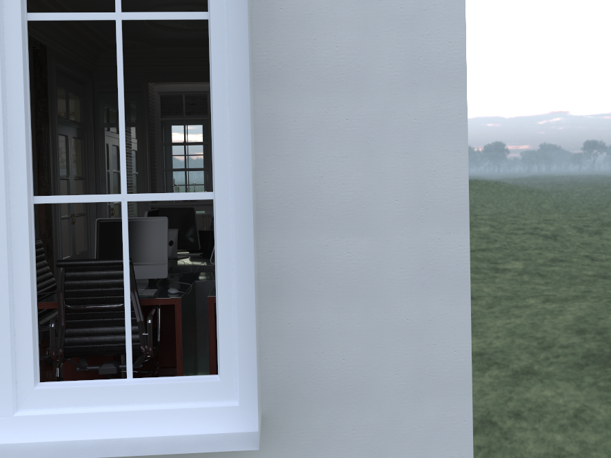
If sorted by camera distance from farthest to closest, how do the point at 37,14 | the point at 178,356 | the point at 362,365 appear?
1. the point at 178,356
2. the point at 362,365
3. the point at 37,14

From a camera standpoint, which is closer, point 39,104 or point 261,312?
point 261,312

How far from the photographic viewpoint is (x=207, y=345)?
14.8 feet

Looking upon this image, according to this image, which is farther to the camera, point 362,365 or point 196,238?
point 196,238

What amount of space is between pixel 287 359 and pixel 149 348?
1.88 meters

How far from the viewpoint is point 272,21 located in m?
1.93

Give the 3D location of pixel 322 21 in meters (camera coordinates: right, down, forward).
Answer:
(0.05, -0.67, 1.94)

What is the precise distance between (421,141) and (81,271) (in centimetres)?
235

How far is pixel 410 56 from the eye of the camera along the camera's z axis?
1.96m

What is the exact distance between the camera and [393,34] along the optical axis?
6.41 feet

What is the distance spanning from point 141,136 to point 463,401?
6077 mm

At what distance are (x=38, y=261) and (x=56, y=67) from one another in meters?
2.21

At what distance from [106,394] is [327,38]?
1301mm

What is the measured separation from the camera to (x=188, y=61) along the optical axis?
7.22 m

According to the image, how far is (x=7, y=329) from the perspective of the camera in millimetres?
1842

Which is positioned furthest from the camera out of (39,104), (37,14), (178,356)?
(39,104)

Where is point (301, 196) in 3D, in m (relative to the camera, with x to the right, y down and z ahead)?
(-0.01, -0.11, 1.98)

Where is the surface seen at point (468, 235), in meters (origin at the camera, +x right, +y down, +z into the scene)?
(0.54, 0.02, 2.01)

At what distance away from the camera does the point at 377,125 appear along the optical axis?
6.47 ft

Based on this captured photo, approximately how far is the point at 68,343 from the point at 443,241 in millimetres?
2557

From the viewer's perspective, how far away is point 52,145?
19.6 ft

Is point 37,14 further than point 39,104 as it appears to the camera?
No

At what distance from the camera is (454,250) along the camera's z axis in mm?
2016
